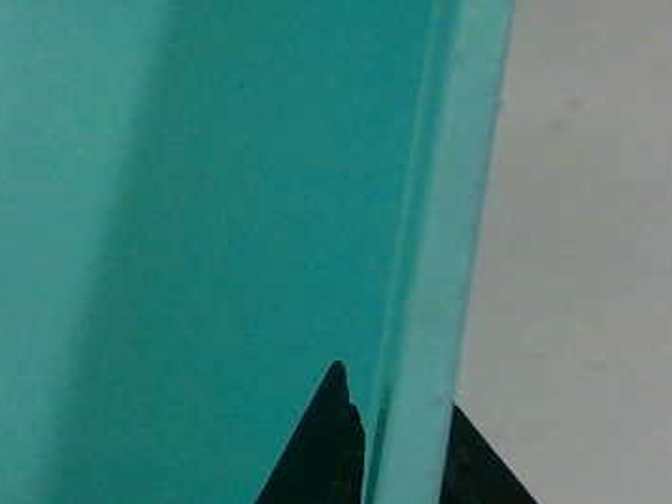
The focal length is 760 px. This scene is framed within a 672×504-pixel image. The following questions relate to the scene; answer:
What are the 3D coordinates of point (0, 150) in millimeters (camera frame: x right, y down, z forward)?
(-73, -22, 161)

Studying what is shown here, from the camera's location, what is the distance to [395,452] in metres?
0.07

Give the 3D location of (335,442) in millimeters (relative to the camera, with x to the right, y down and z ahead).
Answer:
(0, 19, 79)

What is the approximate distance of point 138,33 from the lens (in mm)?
161

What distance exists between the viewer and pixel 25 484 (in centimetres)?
15.4

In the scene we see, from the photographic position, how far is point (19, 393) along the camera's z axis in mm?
157

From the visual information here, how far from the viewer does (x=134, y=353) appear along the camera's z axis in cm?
15.9

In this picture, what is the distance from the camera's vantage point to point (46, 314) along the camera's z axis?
6.27 inches

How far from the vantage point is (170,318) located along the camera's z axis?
159 mm

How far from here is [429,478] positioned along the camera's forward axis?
0.245ft

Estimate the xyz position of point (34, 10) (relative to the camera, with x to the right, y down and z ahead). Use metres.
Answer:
(-0.066, -0.053, 0.161)

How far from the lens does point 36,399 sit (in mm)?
157
